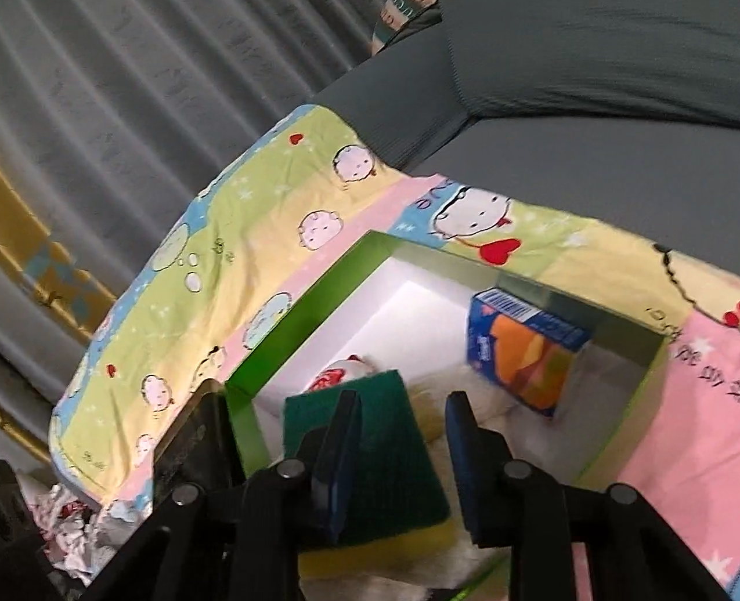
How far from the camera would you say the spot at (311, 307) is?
It's roughly 32.4 centimeters from the lens.
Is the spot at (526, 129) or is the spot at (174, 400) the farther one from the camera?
That's the spot at (174, 400).
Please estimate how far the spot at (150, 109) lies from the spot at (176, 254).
It's about 58.4 centimeters.
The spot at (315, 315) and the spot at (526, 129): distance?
About 43.9 centimeters.
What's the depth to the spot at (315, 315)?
Estimated at 32.7 centimeters.
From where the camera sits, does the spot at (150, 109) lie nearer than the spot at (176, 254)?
No
